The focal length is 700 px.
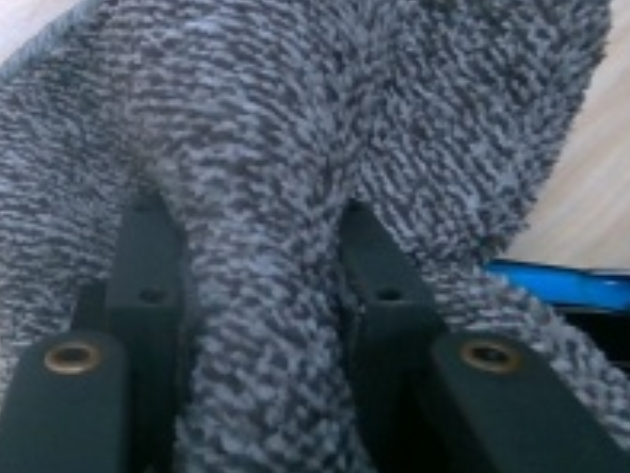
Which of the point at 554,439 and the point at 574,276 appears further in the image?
the point at 574,276

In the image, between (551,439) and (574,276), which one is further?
(574,276)

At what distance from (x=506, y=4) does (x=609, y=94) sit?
0.365ft

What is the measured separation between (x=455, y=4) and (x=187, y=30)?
0.040 m

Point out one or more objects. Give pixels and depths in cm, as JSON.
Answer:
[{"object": "grey cloth", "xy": [299, 78], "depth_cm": 8.6}]

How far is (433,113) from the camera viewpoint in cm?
10.6

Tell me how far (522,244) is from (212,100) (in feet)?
0.346

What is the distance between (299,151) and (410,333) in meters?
0.025

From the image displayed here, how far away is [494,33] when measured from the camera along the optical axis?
0.104 m

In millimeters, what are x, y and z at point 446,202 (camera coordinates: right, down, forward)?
(18, -5, 107)

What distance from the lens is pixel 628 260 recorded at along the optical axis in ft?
0.574

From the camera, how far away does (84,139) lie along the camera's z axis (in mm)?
101

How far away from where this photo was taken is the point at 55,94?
10.3 cm

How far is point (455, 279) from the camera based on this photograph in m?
0.105

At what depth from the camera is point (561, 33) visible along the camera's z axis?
0.104 m

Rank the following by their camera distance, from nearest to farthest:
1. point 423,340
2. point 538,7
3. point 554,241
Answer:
point 423,340, point 538,7, point 554,241

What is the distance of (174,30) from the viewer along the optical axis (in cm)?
8.6

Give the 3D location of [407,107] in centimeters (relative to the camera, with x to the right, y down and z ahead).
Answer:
(1.3, -1.9, 10.5)
